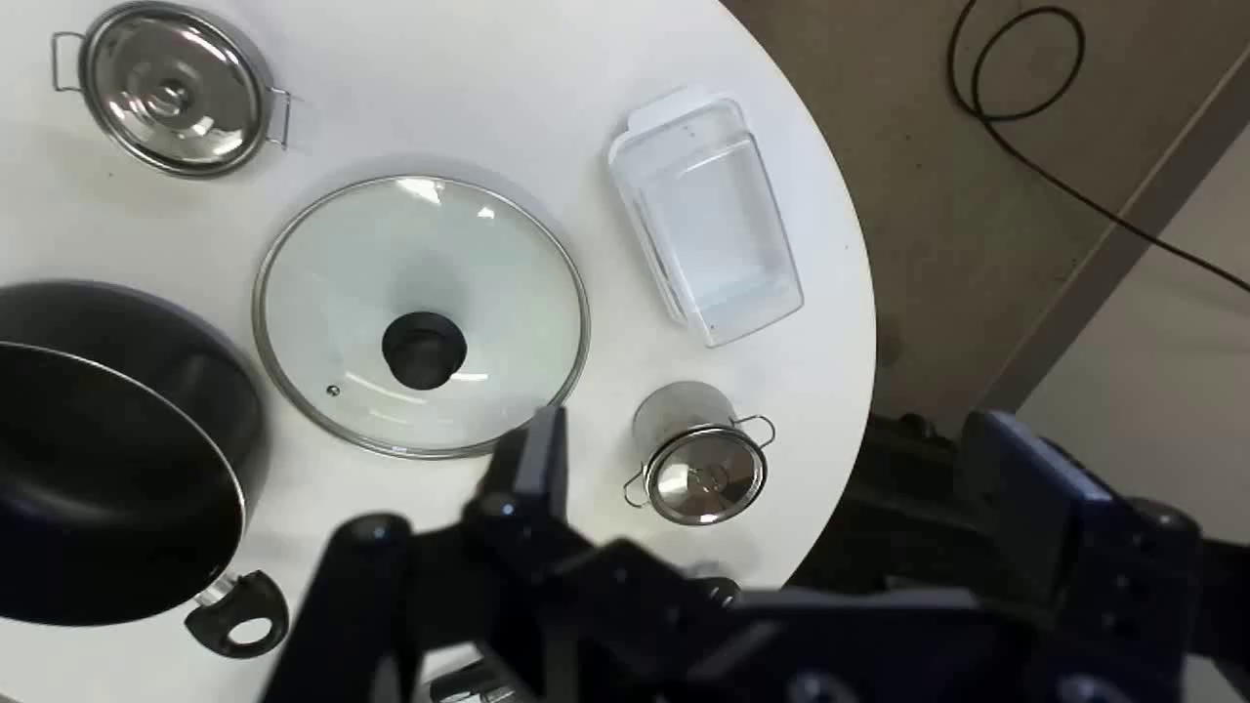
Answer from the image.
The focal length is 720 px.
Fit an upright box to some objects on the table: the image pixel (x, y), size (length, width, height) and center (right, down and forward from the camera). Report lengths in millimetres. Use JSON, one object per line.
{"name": "clear plastic container", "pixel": [688, 171], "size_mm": [167, 95, 75], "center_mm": [59, -83, 479]}
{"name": "small stainless steel pot", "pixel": [698, 467], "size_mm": [98, 93, 82], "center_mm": [56, 67, 561]}

